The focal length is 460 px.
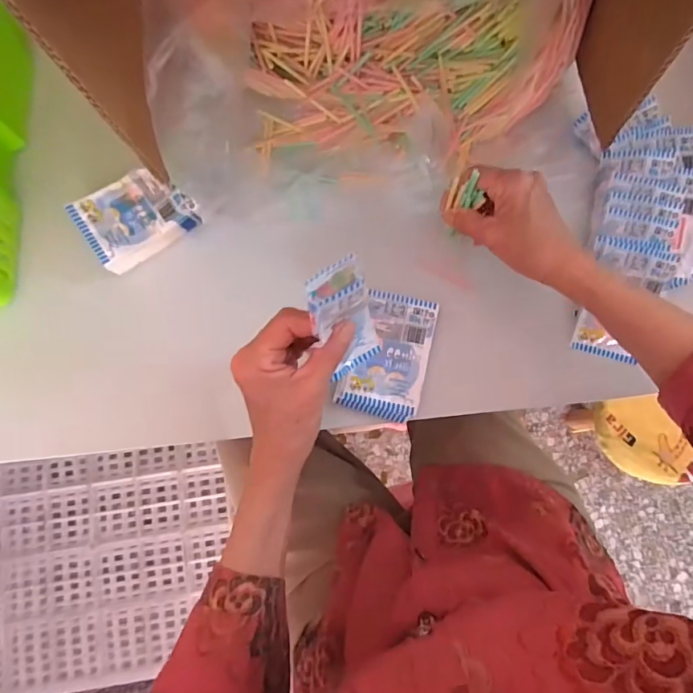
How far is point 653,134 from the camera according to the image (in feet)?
1.39

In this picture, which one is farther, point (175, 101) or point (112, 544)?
point (112, 544)

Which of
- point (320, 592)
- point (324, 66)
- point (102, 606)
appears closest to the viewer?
point (324, 66)

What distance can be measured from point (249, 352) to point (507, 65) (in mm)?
367

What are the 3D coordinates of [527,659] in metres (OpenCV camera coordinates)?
(0.104, 0.178, 0.249)

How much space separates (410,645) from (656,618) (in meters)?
0.15

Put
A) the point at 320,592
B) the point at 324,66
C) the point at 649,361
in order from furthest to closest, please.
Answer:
1. the point at 320,592
2. the point at 324,66
3. the point at 649,361

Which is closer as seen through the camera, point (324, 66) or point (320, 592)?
point (324, 66)

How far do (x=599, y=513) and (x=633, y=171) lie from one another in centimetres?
86.8

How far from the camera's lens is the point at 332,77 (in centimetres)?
45.0

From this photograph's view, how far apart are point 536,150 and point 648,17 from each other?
0.12 m

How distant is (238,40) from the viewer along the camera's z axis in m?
0.42

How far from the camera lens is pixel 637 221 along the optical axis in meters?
0.40

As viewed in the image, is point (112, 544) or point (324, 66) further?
point (112, 544)

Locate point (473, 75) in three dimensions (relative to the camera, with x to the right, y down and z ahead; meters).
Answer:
(0.126, -0.263, 0.445)

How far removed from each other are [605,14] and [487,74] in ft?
0.35

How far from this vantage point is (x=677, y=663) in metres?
0.21

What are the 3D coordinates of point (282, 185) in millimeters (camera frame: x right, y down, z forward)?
(-57, -152, 450)

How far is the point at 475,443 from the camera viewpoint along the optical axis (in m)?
0.53

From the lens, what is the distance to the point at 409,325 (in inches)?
16.49

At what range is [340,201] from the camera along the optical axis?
1.477 ft

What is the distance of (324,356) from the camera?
1.071ft

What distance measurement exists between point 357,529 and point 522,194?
1.261 ft
